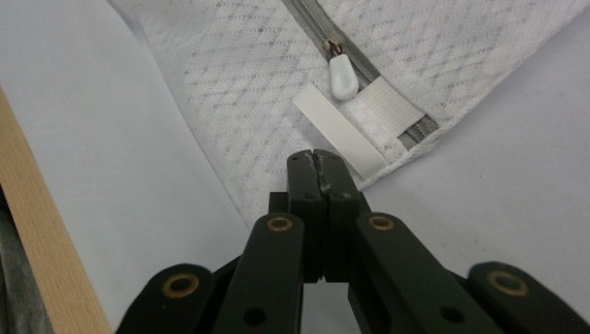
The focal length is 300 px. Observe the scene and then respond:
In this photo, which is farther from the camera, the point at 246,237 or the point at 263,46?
the point at 263,46

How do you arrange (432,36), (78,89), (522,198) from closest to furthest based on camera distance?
(522,198) → (432,36) → (78,89)

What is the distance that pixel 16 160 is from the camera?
0.492ft

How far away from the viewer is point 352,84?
4.91 inches

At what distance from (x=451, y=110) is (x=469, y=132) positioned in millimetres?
10

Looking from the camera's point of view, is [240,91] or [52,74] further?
[52,74]

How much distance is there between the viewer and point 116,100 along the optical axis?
14.9 centimetres

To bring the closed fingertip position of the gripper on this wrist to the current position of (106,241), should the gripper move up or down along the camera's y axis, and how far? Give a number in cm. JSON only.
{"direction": "down", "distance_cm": 2.4}

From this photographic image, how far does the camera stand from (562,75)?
0.367ft

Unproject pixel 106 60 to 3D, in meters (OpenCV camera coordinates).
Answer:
(-0.100, -0.056, 0.160)

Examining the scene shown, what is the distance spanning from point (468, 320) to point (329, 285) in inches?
2.53

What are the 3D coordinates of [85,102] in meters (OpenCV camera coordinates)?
(-0.106, -0.033, 0.153)

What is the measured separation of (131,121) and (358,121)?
105 millimetres

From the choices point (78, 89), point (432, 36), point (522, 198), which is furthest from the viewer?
point (78, 89)

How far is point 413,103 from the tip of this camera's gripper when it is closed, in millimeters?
49

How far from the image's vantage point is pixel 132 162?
0.14 metres

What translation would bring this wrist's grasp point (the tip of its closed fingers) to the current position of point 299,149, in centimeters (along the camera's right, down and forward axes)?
(-0.7, -1.3, 0.0)

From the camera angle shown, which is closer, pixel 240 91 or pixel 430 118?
pixel 430 118

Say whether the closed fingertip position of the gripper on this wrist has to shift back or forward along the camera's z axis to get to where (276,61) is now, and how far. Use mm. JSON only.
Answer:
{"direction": "forward", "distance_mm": 24}

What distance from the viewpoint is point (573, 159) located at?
102 mm

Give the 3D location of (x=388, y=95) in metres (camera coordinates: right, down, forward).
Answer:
(0.038, -0.029, 0.122)

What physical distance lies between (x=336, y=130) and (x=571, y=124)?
0.270 feet

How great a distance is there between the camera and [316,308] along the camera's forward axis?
10.1 centimetres

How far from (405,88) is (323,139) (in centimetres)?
4.0

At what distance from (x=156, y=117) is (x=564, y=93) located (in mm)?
165

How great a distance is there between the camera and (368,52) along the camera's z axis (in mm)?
130

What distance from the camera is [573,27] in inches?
4.62
